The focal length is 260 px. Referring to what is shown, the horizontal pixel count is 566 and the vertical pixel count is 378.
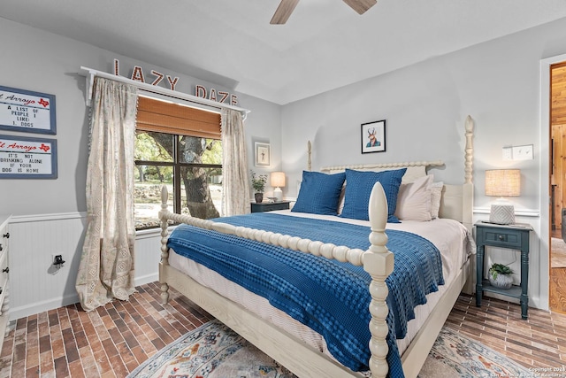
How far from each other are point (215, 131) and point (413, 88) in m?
2.55

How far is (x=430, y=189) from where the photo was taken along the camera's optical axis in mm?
2514

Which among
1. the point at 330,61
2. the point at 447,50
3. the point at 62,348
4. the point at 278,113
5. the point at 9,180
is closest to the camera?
the point at 62,348

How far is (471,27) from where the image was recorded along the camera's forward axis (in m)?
2.49

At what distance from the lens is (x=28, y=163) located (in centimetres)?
232

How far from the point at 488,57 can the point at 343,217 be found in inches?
83.8

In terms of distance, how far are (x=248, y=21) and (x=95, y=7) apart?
4.41ft

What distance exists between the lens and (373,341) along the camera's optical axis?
97cm

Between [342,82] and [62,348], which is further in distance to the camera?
[342,82]

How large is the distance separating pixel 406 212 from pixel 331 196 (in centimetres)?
77

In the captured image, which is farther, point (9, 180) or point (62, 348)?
point (9, 180)

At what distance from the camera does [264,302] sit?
4.75 feet

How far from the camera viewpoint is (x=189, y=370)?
1614 mm

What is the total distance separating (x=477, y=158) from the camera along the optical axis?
8.73 feet

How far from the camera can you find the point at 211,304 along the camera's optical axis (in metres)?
1.86

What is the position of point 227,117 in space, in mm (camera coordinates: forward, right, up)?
(3666, -773, 1002)

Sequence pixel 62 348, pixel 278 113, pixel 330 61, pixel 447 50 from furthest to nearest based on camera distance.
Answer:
pixel 278 113
pixel 330 61
pixel 447 50
pixel 62 348

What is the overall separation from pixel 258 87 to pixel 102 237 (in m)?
2.82

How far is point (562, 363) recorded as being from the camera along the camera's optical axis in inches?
63.8

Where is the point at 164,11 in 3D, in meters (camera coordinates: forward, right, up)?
(2.44, -1.10, 1.66)

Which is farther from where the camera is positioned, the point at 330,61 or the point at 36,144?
the point at 330,61

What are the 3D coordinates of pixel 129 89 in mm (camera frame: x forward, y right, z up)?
(2766, -1619, 1045)

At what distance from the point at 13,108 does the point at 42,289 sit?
1612 millimetres
